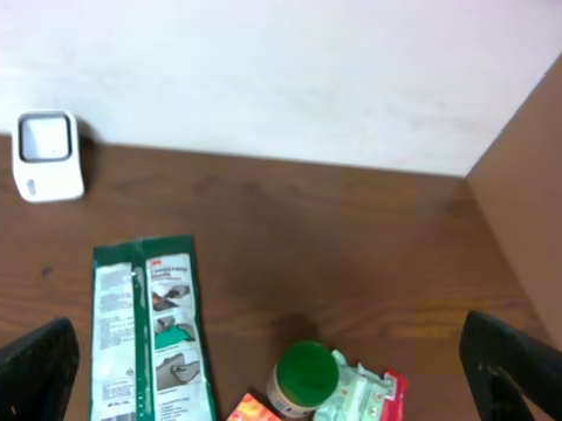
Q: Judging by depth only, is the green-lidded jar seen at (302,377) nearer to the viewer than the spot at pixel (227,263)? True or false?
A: true
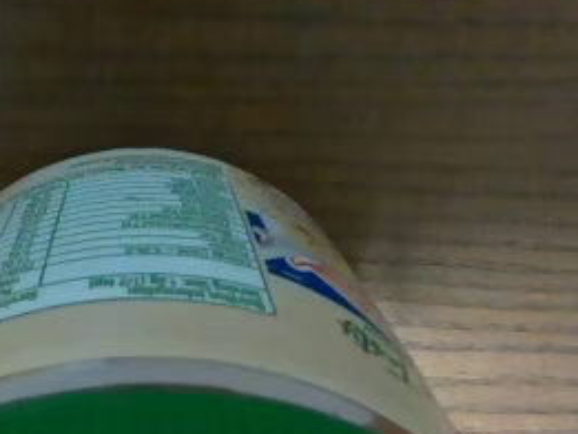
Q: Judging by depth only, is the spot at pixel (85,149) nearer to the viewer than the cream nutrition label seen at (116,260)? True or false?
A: false
